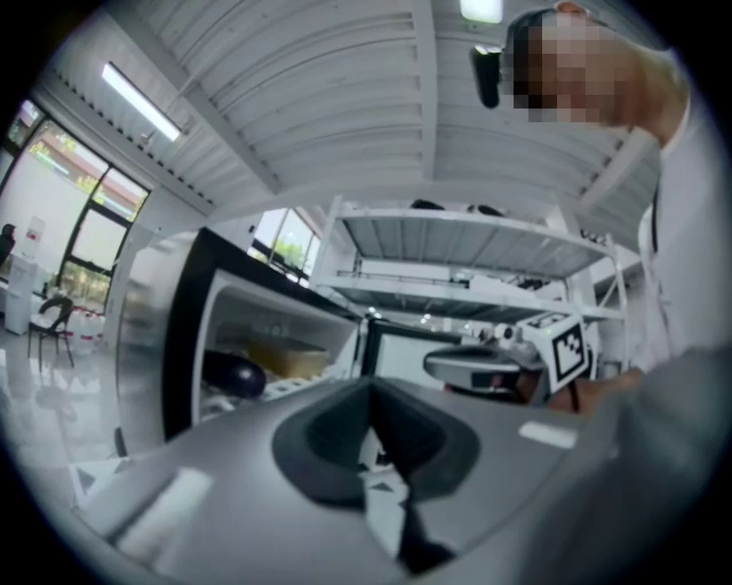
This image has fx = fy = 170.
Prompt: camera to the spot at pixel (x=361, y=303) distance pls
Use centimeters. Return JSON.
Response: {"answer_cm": 133.9}

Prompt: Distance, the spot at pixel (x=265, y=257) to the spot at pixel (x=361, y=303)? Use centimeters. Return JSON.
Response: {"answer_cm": 420.4}

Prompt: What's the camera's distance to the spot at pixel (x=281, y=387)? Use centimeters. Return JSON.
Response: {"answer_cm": 20.3}

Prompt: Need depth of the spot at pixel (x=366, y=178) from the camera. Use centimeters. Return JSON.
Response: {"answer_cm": 175.1}

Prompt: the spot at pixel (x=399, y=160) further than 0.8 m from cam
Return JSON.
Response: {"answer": true}

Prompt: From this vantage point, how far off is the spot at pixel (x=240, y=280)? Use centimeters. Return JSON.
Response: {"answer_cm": 11.6}

